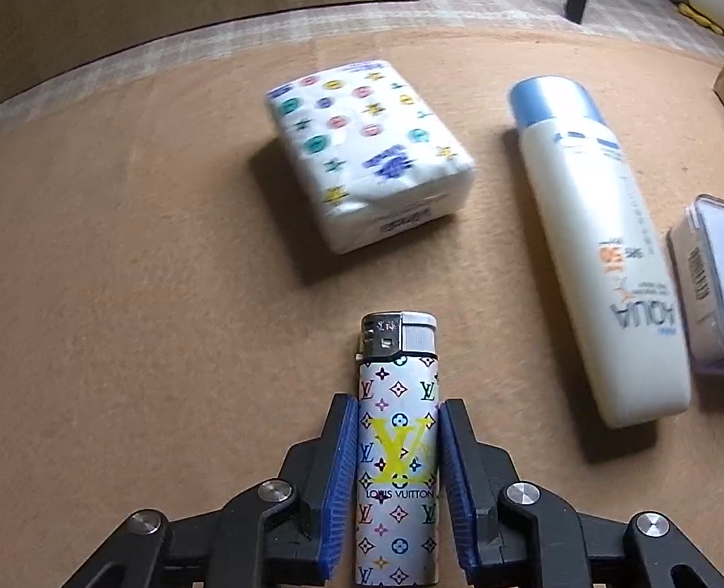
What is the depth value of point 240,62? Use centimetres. roughly 21.6 cm
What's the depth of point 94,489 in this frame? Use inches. roughly 4.8 in
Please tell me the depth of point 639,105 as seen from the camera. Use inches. roughly 7.8 in
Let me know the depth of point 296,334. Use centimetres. roughly 14.4 cm
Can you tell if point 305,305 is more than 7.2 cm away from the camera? yep
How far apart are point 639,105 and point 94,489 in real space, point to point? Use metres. roughly 0.320 m
